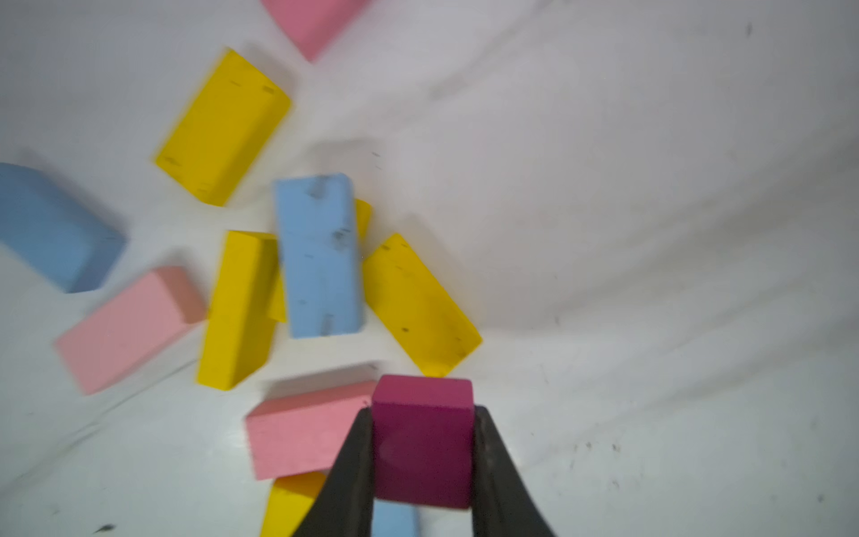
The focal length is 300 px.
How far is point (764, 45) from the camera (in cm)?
14.3
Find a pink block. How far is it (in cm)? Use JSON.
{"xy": [159, 308], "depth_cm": 13.9}
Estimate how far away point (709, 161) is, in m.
0.145
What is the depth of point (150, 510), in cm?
15.7
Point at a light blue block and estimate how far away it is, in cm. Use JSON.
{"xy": [314, 202], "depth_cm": 12.0}
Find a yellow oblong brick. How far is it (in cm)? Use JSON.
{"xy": [410, 300], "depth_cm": 13.5}
